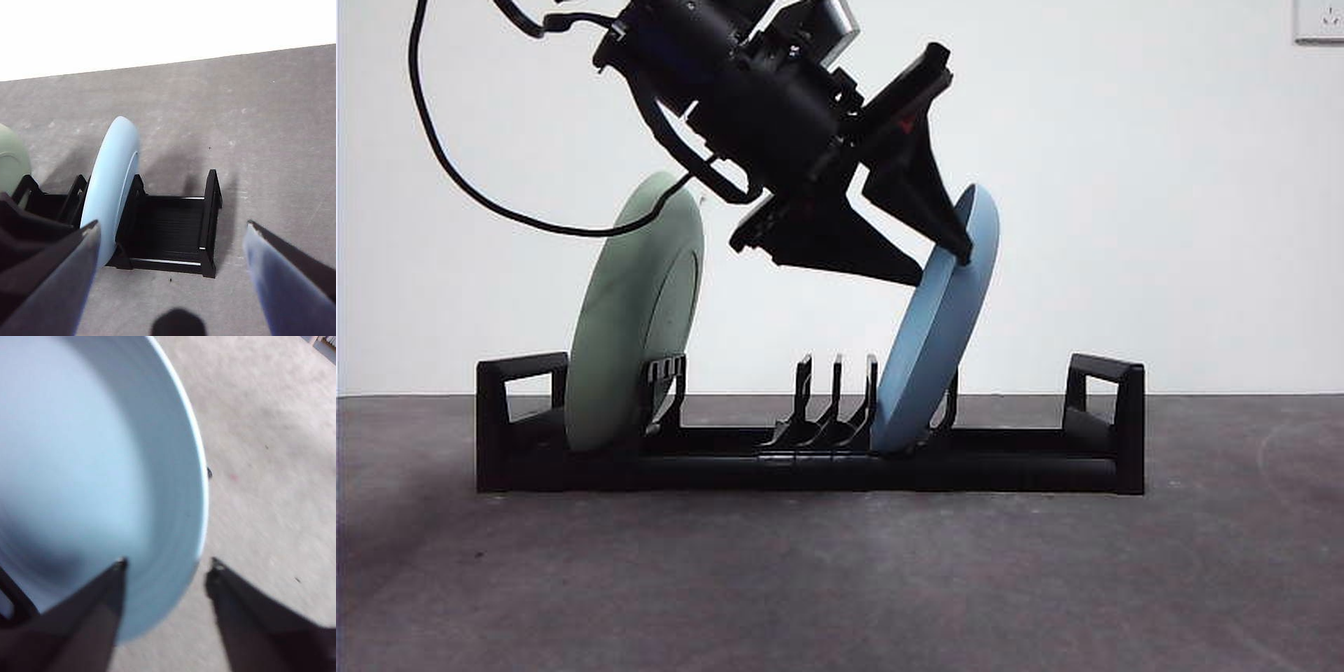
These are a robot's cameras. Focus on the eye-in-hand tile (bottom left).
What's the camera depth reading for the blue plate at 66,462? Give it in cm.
17.2 cm.
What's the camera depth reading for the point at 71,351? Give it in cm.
16.0 cm.
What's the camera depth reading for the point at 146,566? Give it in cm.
15.9 cm.
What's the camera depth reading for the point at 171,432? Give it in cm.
14.7 cm.
